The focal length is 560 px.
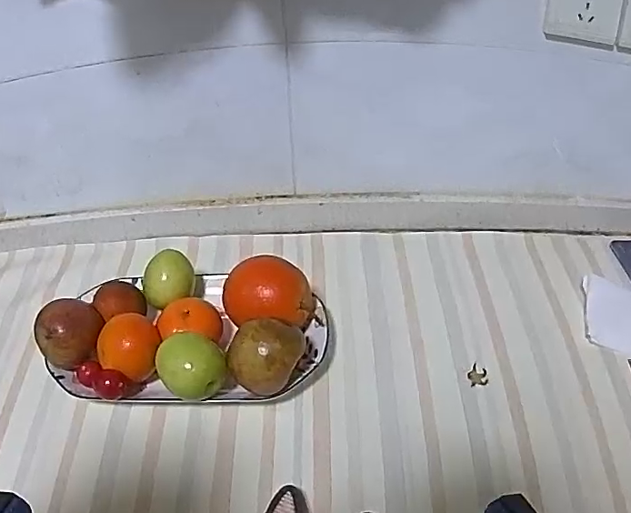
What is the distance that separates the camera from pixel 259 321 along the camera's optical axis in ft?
1.503

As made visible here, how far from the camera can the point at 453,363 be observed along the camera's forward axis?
522 mm

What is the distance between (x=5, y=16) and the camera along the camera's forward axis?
1.567ft

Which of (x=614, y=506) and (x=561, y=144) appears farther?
(x=561, y=144)

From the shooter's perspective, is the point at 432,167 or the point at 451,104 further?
the point at 432,167

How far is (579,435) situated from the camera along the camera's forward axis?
458mm

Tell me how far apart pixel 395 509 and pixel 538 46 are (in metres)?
0.474

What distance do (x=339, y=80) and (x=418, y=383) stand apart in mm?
312

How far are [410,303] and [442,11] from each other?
0.303 metres

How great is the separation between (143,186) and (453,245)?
370 mm

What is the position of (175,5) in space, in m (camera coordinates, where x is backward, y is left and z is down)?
(-0.498, 0.129, -0.249)

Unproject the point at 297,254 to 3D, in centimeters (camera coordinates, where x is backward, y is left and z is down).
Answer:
(-64.2, 2.0, -0.3)

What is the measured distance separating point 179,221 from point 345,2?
31.9cm

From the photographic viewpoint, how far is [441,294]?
23.33 inches

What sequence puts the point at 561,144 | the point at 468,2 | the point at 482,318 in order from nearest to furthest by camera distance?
the point at 468,2 → the point at 482,318 → the point at 561,144

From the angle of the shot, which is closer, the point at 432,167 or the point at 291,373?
the point at 291,373

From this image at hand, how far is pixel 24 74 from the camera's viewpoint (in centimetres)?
52.4

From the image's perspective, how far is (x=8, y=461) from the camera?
1.423 feet

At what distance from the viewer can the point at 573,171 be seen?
639mm

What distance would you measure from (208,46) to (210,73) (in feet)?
0.097

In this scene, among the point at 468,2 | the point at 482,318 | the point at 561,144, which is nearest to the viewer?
the point at 468,2

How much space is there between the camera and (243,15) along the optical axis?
51.1cm

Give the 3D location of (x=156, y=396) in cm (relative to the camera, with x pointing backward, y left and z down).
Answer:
(-48.0, 14.3, 12.5)
